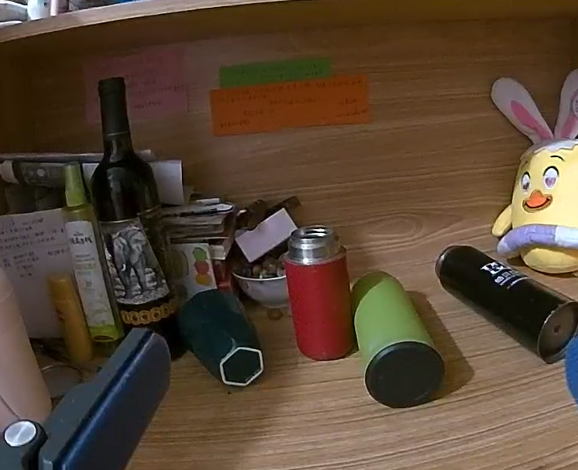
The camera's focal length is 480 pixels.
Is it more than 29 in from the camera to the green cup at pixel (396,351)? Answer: No
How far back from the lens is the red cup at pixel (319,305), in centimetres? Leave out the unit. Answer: 45.4
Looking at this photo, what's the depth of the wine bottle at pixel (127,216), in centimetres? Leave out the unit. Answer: 45.1
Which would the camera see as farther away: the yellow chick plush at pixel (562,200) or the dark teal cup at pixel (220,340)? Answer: yellow chick plush
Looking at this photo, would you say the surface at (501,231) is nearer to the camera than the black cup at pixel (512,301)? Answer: No
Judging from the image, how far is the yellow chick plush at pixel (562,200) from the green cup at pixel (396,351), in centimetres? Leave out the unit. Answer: 32.1
